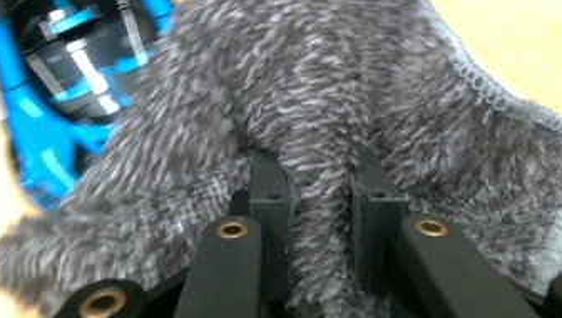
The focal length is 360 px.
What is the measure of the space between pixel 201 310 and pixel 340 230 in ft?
0.138

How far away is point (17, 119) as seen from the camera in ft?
0.384

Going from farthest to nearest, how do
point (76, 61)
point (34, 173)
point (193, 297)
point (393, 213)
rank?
point (76, 61) → point (34, 173) → point (393, 213) → point (193, 297)

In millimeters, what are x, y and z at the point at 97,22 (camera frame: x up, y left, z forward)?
(50, 67, 130)

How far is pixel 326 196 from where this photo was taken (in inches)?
3.41

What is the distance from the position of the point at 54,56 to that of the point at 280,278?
0.111 metres

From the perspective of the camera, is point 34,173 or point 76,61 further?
point 76,61

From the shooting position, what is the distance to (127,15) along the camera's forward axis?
0.133 meters

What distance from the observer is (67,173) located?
0.094 meters

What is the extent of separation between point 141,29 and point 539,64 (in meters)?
0.148

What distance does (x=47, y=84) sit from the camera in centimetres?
12.2

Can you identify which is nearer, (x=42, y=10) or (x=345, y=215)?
(x=345, y=215)

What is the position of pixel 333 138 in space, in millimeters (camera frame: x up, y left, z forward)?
(5, -13, 91)

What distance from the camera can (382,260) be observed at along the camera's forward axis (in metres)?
0.078

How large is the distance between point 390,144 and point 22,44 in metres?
0.128

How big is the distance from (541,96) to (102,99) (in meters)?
0.147

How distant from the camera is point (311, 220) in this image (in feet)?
0.279

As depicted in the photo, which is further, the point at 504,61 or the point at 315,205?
the point at 504,61

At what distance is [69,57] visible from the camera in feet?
0.411

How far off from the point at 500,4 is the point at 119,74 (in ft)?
0.499

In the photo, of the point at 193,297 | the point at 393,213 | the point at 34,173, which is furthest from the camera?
the point at 34,173

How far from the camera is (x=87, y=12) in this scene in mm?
130

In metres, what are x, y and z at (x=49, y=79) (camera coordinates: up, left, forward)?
(0.027, 0.079, 0.123)
